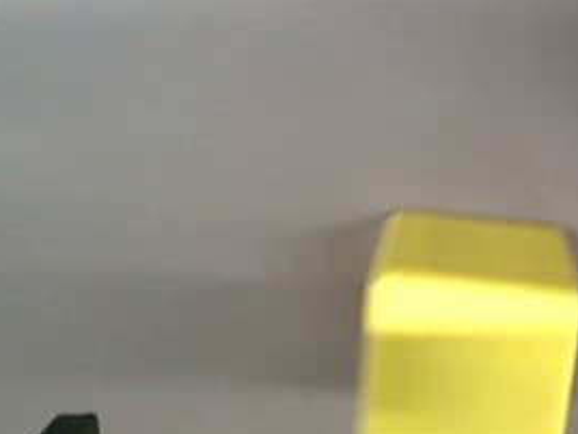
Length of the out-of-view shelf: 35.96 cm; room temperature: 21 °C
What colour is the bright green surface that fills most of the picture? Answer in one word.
Grey

Looking at this photo, what's the depth of the surface at (50, 249)?
26.8 centimetres

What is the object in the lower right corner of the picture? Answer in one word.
Block

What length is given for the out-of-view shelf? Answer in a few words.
35.96 cm

In this picture, how far from the camera is the block at (469, 346)?
20.1 centimetres

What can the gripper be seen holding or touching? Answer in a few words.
Nothing that can be seen

